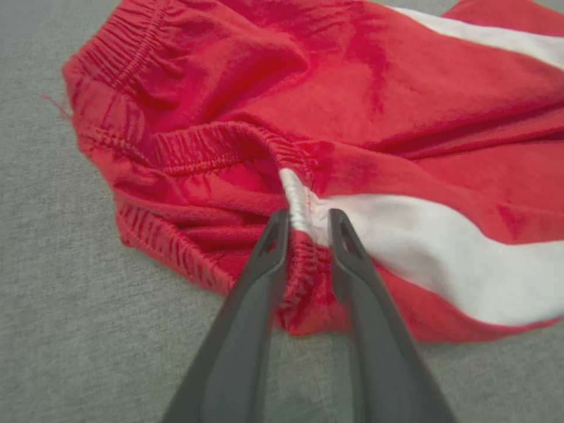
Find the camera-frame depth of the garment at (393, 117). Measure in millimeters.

Roughly 120 millimeters.

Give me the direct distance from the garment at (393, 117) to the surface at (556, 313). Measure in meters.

Roughly 0.096 meters.

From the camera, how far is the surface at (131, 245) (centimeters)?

Roughly 12.0 centimeters.

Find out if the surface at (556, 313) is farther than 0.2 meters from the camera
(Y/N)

N.

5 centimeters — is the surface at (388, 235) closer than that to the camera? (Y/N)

N.

